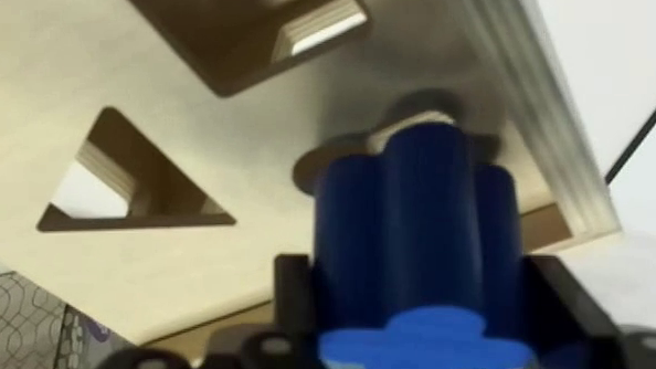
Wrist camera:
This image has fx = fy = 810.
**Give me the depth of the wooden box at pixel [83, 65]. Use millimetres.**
148 millimeters, roughly.

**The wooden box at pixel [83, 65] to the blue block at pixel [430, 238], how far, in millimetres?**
That's roughly 71 millimeters.

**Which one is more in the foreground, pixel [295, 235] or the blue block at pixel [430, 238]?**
The blue block at pixel [430, 238].

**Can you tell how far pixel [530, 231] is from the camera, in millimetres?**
The camera is 194 millimeters from pixel [530, 231].

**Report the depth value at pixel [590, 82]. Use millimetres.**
Looks like 347 millimeters.

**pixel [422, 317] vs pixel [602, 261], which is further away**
The farther one is pixel [602, 261].

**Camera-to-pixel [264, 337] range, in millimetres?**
Estimated at 125 millimeters.

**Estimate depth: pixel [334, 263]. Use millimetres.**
Approximately 152 millimeters.

